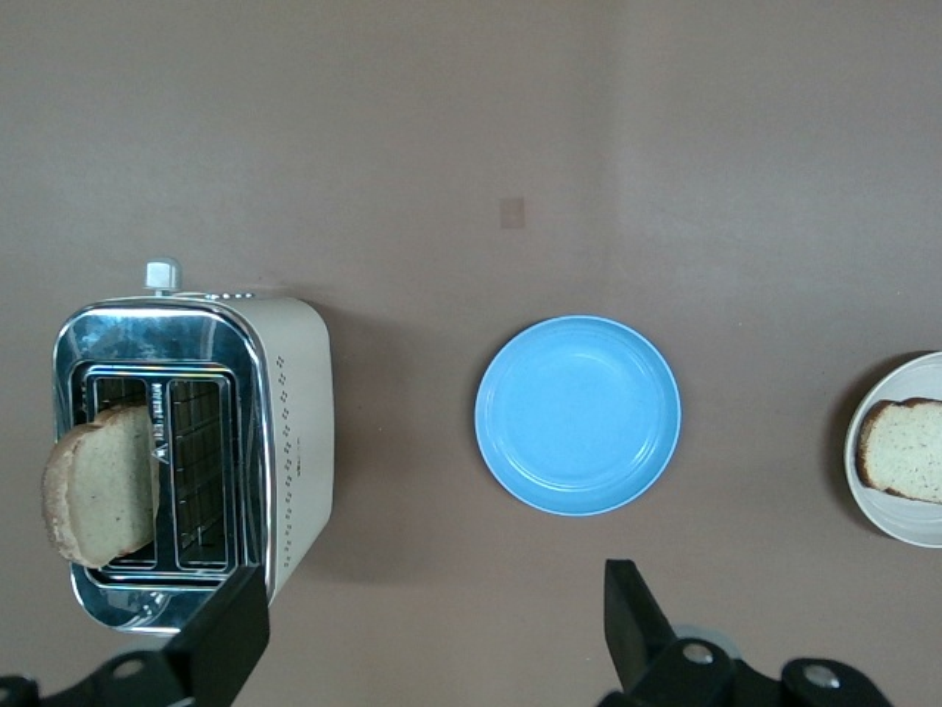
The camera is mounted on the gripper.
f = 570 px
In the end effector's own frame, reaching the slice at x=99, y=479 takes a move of 24 centimeters to the left, 4 centimeters down and 21 centimeters forward.
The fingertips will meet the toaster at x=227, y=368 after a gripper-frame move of 16 centimeters to the left, 4 centimeters up and 23 centimeters forward.
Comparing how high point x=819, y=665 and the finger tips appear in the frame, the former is lower.
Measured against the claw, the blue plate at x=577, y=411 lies right.
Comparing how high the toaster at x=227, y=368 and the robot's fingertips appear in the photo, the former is higher.
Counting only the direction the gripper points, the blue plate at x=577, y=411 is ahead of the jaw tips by 40 centimeters.
